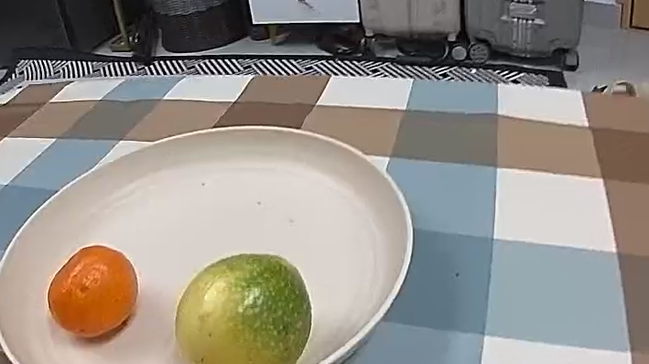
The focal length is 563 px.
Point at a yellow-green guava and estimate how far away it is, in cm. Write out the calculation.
Position in the image: (243, 323)
Endpoints: (177, 345), (310, 301)
Size in pixels = sqrt((310 - 177)**2 + (345 - 301)**2) = 140 px
True size ~ 5.1 cm
Depth = focal length * true size / size in pixels = 563 * 5.1 / 140 = 20.5 cm
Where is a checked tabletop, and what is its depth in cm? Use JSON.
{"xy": [627, 232], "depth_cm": 24.1}
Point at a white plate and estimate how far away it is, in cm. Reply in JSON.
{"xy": [361, 177], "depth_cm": 28.3}
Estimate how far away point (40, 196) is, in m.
0.368
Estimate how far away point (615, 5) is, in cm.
156.0
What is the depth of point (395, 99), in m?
0.388
